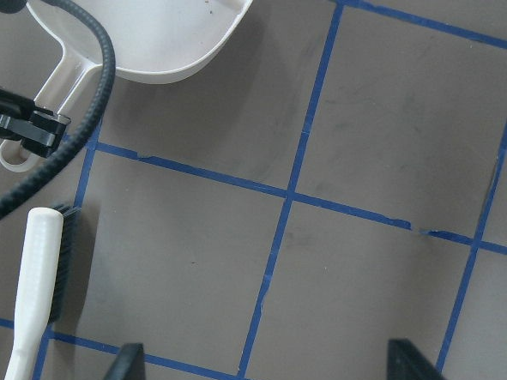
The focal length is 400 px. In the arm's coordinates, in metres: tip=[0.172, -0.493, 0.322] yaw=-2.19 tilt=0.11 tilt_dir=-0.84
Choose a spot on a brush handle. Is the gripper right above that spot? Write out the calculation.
Brush handle: at (45, 223)
Spot straight below the gripper: (240, 255)
Offset right in the image ~ -0.210 m
Offset up in the image ~ 0.045 m
Image right, in the arm's axes = (cos(yaw), sin(yaw)) = (cos(-2.19), sin(-2.19)) = (-0.580, -0.814)
Image up, in the arm's axes = (-sin(yaw), cos(yaw)) = (0.814, -0.580)
Move = offset right * image right + offset up * image up = -0.210 * (-0.580, -0.814) + 0.045 * (0.814, -0.580) = (0.158, 0.145) m
Target = tip + move = (0.172, -0.493) + (0.158, 0.145) = (0.330, -0.348) m
Distance to move = sqrt(0.158**2 + 0.145**2) = 0.214 m
Lined up (within 0.02 m)? 0.214 >= 0.02, so no
